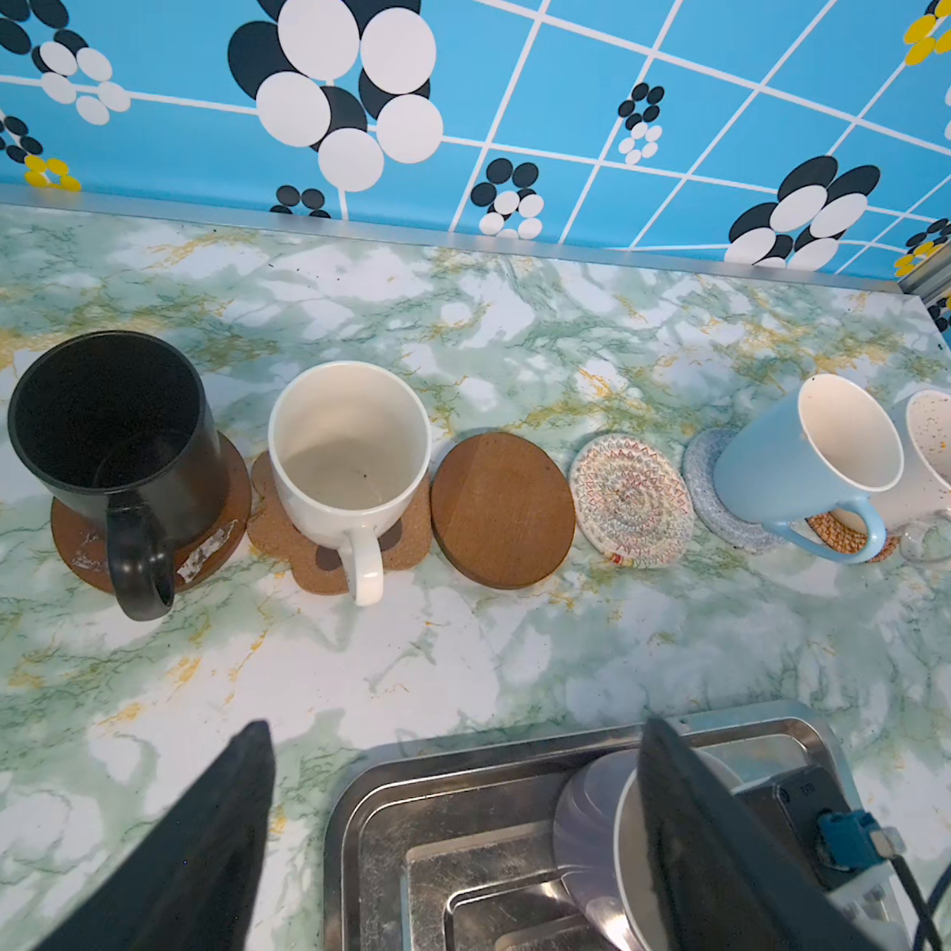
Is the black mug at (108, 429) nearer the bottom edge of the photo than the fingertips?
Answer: no
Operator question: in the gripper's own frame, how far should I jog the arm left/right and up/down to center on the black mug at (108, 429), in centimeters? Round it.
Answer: 20 cm to the left, 4 cm down
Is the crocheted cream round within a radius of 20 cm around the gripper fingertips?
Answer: no
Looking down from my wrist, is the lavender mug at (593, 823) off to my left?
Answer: no
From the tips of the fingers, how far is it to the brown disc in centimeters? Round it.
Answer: approximately 29 cm
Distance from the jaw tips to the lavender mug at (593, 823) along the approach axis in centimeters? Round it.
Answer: approximately 10 cm
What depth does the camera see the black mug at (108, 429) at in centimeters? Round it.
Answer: approximately 31 cm
